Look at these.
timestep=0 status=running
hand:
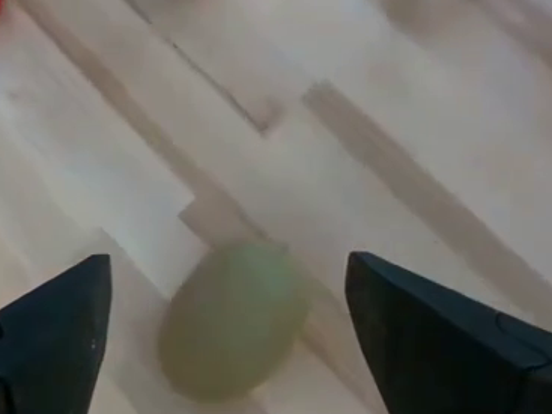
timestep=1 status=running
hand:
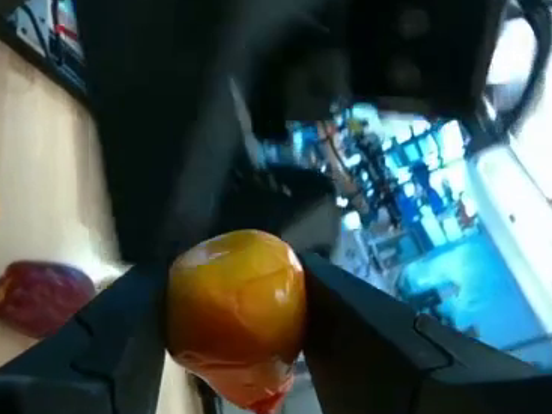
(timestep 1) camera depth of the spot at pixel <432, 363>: 6.4 cm
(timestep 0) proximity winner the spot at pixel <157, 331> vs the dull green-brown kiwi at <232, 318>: the dull green-brown kiwi at <232, 318>
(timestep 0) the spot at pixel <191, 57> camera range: 24.6 cm
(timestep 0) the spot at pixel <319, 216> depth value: 23.7 cm
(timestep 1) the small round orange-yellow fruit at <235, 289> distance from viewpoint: 8.9 cm
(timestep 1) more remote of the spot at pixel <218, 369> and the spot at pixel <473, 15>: the spot at pixel <473, 15>
